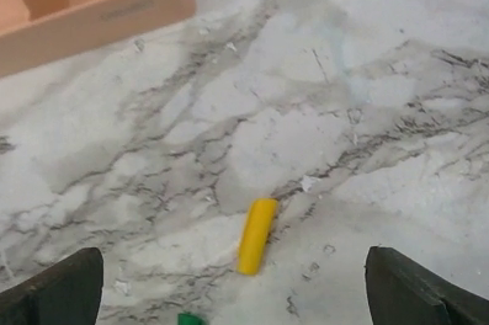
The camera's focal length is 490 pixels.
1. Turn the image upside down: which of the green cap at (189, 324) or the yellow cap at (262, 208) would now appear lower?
the yellow cap
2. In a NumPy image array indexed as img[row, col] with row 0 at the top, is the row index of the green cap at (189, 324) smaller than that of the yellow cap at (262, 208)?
no
